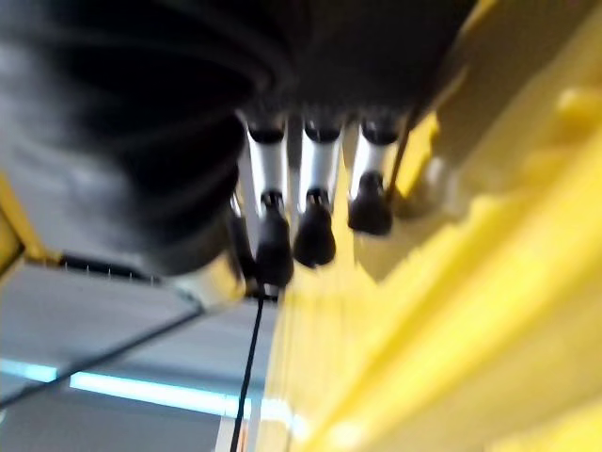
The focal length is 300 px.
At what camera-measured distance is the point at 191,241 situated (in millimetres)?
72

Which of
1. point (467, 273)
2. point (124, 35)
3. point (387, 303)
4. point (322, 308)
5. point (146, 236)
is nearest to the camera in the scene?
point (124, 35)

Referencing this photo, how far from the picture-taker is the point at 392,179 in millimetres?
117

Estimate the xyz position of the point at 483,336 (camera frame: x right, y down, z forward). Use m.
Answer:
(0.057, 0.028, 0.087)

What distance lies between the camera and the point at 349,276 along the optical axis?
0.609ft

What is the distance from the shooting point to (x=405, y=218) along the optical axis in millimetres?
119

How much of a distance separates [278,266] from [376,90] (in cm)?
6.8

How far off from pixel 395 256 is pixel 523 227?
0.06 metres

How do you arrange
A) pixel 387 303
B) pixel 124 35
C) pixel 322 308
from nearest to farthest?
pixel 124 35 → pixel 387 303 → pixel 322 308

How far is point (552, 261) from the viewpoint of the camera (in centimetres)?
7.0

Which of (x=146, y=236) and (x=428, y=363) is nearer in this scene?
(x=146, y=236)

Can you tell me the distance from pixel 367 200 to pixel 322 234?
21 mm

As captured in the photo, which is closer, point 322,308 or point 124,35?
point 124,35

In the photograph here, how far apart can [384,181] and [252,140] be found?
0.05 meters

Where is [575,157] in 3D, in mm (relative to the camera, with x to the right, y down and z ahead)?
(65, -19, 66)

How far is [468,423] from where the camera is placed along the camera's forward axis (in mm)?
98

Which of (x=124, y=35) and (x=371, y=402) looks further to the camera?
(x=371, y=402)

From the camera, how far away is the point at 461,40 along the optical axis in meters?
0.09

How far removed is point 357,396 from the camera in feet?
0.50

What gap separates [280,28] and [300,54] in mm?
10

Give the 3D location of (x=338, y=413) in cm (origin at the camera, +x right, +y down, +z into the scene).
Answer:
(3.0, 10.3, 17.6)

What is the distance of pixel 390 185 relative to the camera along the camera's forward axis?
11.4 cm

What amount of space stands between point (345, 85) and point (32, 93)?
0.216 feet
